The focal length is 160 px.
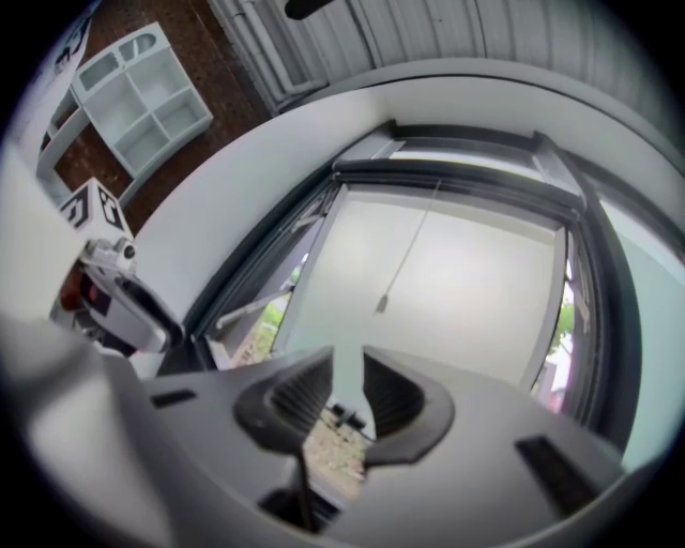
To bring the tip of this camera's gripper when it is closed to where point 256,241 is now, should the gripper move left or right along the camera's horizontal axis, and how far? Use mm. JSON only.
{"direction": "left", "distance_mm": 277}

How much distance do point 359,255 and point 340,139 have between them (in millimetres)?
569

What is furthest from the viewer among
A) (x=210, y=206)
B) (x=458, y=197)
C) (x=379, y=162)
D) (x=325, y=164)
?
(x=325, y=164)

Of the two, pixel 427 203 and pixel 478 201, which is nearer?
pixel 478 201

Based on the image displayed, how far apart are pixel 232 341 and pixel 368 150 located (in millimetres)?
1097

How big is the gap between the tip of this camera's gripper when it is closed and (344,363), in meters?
0.449

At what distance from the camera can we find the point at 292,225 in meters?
0.517

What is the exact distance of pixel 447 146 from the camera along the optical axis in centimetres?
73.9

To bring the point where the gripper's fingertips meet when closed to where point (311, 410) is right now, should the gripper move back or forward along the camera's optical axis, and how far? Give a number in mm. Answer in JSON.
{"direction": "back", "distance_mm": 25}

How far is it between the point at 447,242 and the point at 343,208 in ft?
1.412

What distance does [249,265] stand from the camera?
1.438 feet

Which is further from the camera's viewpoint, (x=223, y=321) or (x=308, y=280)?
(x=308, y=280)

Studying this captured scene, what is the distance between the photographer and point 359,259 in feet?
1.834

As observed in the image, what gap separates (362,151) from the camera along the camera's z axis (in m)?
0.704

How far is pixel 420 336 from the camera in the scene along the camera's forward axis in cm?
40.3

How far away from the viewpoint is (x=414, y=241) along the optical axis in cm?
48.2

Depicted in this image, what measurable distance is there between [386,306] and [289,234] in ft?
1.310

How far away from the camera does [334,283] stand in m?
0.582

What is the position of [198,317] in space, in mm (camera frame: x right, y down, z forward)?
(-441, 141, 375)

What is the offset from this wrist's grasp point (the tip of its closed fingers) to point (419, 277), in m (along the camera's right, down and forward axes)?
(0.223, -0.032, 0.342)

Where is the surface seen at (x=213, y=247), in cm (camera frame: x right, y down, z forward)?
(-39.3, -6.8, 40.0)

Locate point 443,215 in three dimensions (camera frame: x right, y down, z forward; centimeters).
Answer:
(31.3, -17.5, 45.4)

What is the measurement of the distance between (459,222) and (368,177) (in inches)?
13.23

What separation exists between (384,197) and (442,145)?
0.698 meters

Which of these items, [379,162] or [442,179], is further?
[379,162]

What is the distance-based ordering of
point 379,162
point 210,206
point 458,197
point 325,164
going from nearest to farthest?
point 210,206, point 458,197, point 379,162, point 325,164

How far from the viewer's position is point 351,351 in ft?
1.576
